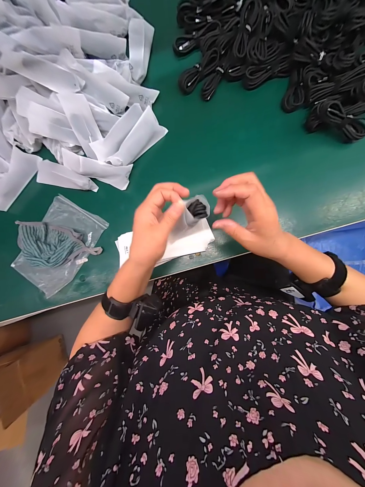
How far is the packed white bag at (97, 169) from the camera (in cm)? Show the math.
Edge pixels: (63, 162), (128, 177)
Real size ~ 15.1 cm
Size in pixels = sqrt((128 - 63)**2 + (177 - 162)**2) = 67 px
Focal length ~ 180 px
Distance = focal length * real size / size in pixels = 180 * 15.1 / 67 = 40.6 cm
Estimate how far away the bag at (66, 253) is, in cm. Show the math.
Edge pixels: (19, 273), (86, 211)
Real size ~ 21.0 cm
Size in pixels = sqrt((86 - 19)**2 + (273 - 211)**2) = 91 px
Distance = focal length * real size / size in pixels = 180 * 21.0 / 91 = 41.5 cm
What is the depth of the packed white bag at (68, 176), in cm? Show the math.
Edge pixels: (37, 175), (98, 186)
Real size ~ 14.5 cm
Size in pixels = sqrt((98 - 37)**2 + (186 - 175)**2) = 62 px
Distance = focal length * real size / size in pixels = 180 * 14.5 / 62 = 42.1 cm
